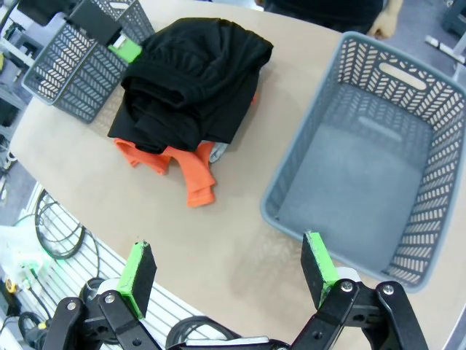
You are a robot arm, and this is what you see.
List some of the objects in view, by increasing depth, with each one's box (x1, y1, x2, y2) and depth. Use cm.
black folded clothing: [108, 18, 273, 154]; 35.0 cm
gray plastic basket: [261, 33, 465, 292]; 39.0 cm
orange garment: [114, 139, 216, 208]; 42.1 cm
gray plastic basket: [23, 0, 154, 122]; 42.7 cm
gray cloth: [210, 142, 228, 163]; 44.1 cm

